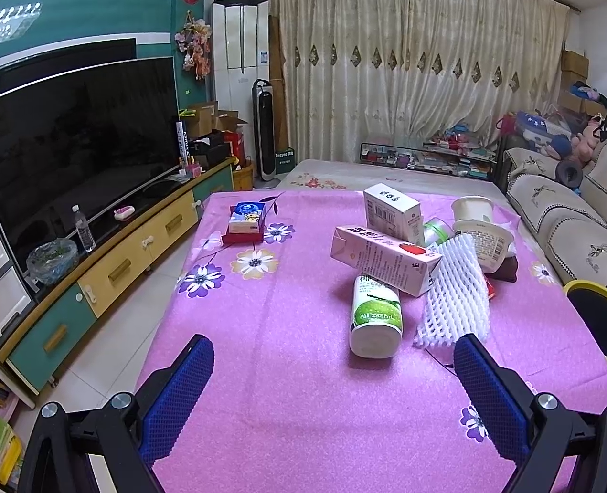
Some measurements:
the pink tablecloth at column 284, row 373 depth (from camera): 27 centimeters
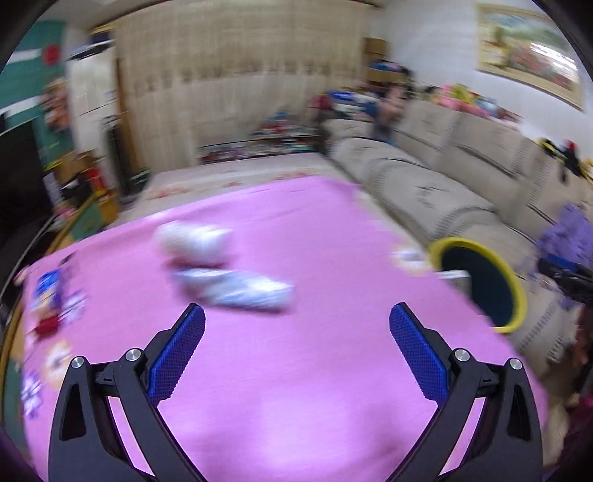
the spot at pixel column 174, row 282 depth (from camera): 24 centimeters
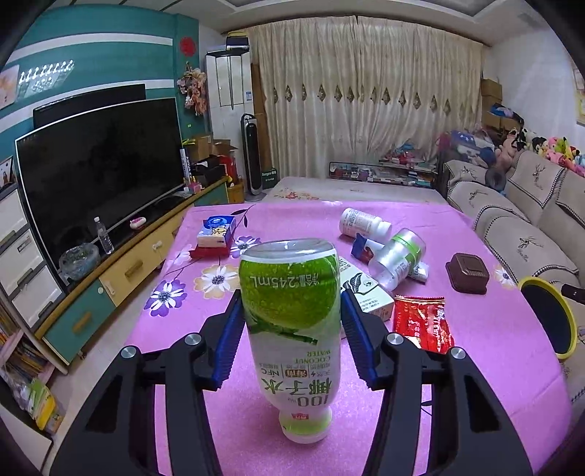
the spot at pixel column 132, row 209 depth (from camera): 138 centimeters
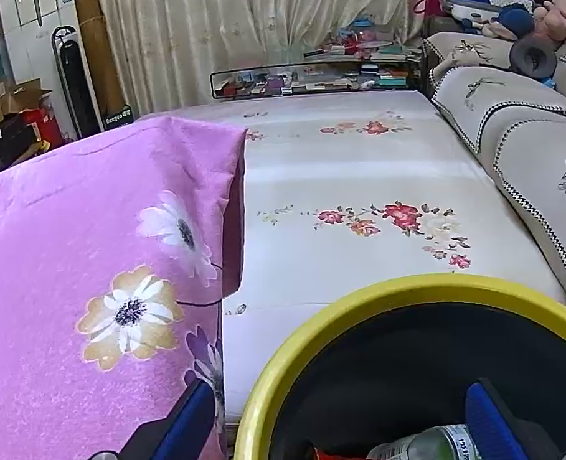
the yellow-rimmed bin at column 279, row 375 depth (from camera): 19 centimeters
